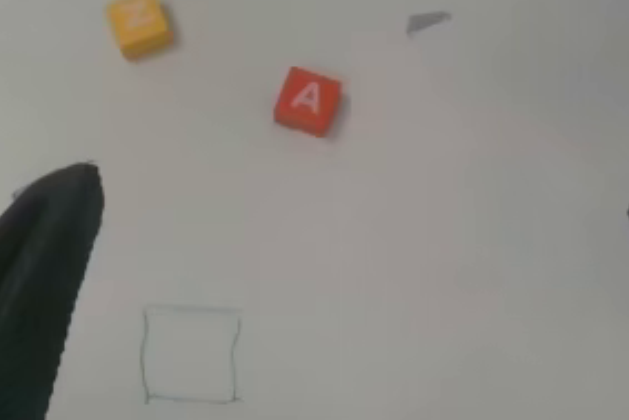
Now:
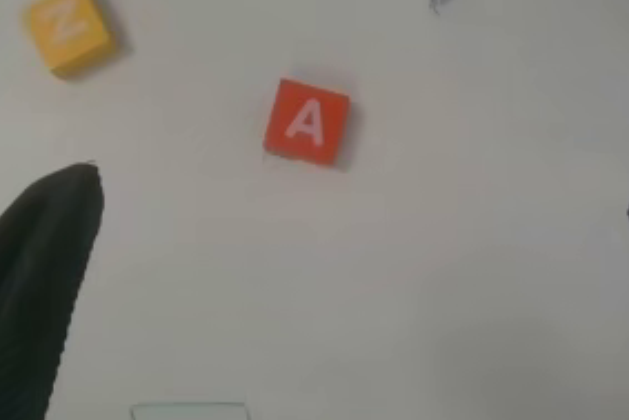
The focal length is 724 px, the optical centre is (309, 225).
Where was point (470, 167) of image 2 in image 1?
[431, 146]
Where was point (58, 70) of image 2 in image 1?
[126, 49]
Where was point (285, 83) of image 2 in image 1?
[294, 69]
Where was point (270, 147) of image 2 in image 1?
[277, 115]
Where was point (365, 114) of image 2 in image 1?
[353, 101]
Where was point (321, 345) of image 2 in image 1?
[304, 270]
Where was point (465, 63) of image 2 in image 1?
[431, 72]
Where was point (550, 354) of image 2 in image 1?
[490, 292]
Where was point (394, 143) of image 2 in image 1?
[374, 124]
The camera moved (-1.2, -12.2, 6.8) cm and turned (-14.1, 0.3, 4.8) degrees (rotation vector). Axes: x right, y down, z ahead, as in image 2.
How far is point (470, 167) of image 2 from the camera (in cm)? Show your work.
Same point in image 1: (431, 146)
Lens distortion: small
Without the rotation = (431, 146) rotated by (14.1, -0.3, -4.8) degrees = (419, -54)
Shift in y = -54 − 167 = -221 px
Pixels from centre = -54 − 225 = -279 px
Depth = (focal length × move down − pixels from centre × move ahead) ÷ shift = (724 × (-12.2) − (-279) × 6.8) ÷ (-221) = (-8832.8 − (-1897.2)) ÷ (-221) = -6935.6 ÷ (-221) = 31.4 cm
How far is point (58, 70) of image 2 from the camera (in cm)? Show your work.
Same point in image 1: (126, 49)
Lens distortion: small
Without the rotation = (126, 49) rotated by (14.1, -0.3, -4.8) degrees = (81, -138)
Shift in y = -138 − 70 = -208 px
Pixels from centre = -138 − 225 = -363 px
Depth = (focal length × move down − pixels from centre × move ahead) ÷ shift = (724 × (-12.2) − (-363) × 6.8) ÷ (-208) = (-8832.8 − (-2468.4)) ÷ (-208) = -6364.4 ÷ (-208) = 30.6 cm
